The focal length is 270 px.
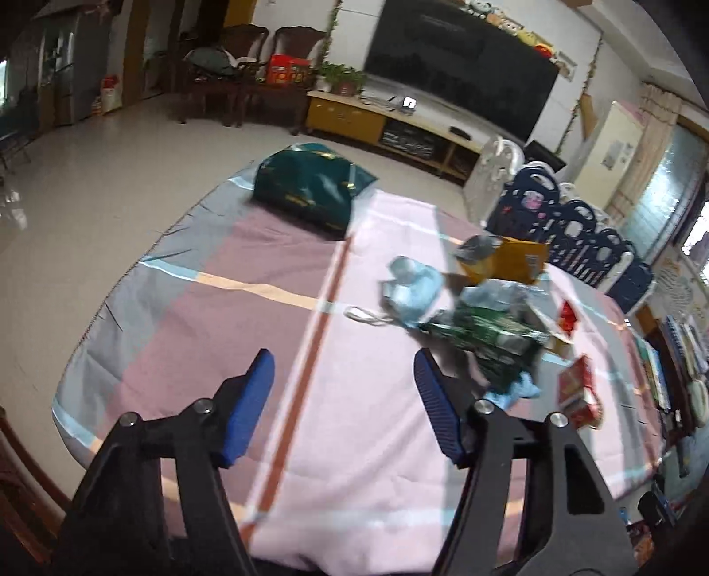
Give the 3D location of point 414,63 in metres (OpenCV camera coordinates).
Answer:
(0.623, -1.934, 1.730)

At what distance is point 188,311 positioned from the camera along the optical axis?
229mm

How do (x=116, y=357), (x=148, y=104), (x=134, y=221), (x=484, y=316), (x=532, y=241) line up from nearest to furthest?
(x=116, y=357) → (x=484, y=316) → (x=134, y=221) → (x=532, y=241) → (x=148, y=104)

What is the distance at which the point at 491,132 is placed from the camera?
1990 millimetres

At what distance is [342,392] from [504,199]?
151.2 centimetres

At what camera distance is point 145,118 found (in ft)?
6.624

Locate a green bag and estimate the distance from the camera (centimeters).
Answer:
(310, 186), 33.8 centimeters

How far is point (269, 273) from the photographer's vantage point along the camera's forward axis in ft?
0.950

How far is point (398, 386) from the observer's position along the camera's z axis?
23.3 cm

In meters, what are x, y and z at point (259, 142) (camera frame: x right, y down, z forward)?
(-0.641, -1.091, 1.818)

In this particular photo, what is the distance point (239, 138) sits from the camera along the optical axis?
181.1 centimetres

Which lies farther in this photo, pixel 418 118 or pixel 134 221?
pixel 418 118

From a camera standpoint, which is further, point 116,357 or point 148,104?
point 148,104

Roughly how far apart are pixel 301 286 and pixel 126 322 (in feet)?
0.613

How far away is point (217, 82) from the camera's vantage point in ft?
5.603

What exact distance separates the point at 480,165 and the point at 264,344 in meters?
2.097

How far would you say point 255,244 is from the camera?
31.4cm

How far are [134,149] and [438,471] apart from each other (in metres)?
2.488
